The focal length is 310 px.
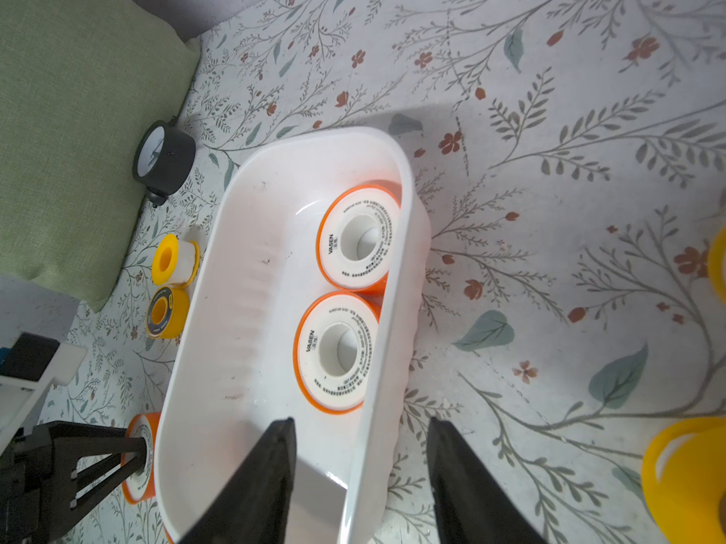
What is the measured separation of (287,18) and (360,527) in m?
0.478

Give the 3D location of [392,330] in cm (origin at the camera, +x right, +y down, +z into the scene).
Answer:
(1.4, 2.5, 14.5)

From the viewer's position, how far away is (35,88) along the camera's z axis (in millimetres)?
340

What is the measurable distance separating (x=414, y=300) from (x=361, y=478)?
0.092 m

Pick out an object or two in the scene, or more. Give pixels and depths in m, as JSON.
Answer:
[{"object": "glossy white plastic storage box", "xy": [229, 330], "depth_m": 0.245}]

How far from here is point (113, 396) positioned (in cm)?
39.5

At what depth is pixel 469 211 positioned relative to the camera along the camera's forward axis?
200 millimetres

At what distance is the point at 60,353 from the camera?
0.245 m

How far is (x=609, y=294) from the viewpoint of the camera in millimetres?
154

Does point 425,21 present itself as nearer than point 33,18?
Yes

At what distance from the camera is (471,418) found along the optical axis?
0.571ft

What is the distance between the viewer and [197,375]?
0.747 ft

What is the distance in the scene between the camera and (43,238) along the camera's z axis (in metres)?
0.385

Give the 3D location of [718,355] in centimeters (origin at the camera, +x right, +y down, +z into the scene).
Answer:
(15.1, 3.3, 13.1)

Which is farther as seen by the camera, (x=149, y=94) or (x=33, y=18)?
(x=149, y=94)

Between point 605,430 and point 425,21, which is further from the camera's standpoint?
point 425,21

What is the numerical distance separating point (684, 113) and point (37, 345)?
0.445 metres

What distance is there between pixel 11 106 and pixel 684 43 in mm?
591
